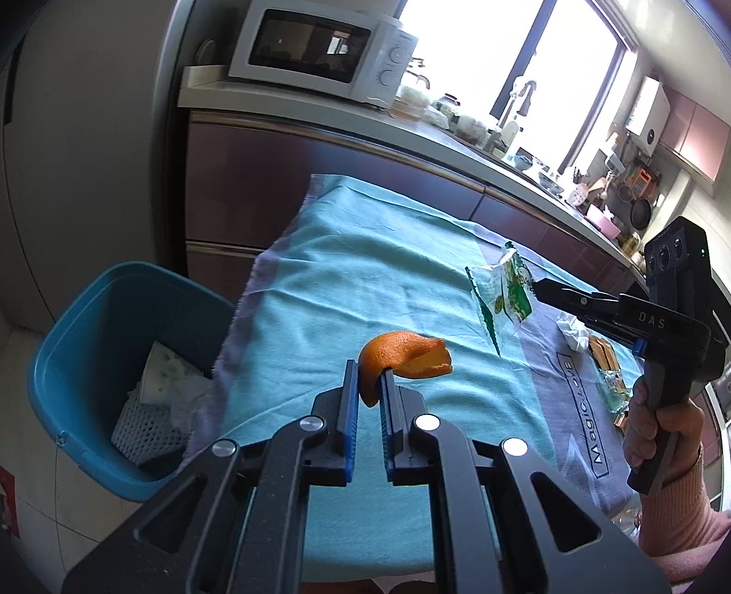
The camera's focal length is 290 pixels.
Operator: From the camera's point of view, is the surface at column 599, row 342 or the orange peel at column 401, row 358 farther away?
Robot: The surface at column 599, row 342
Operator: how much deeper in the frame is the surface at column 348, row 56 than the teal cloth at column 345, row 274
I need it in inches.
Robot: 11.0 in
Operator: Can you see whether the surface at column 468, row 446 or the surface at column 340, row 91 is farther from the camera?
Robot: The surface at column 340, row 91
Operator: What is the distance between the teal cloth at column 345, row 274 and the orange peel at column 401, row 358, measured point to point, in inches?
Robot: 5.2 in
